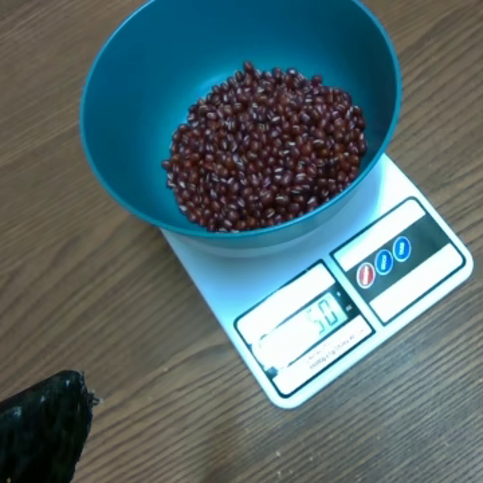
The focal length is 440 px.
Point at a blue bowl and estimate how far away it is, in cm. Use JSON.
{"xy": [185, 40], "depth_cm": 27.4}
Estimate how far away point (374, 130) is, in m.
0.246
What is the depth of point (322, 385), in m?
0.254
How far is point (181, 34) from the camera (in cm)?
27.0
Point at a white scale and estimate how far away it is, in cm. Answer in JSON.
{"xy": [310, 297], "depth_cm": 26.7}
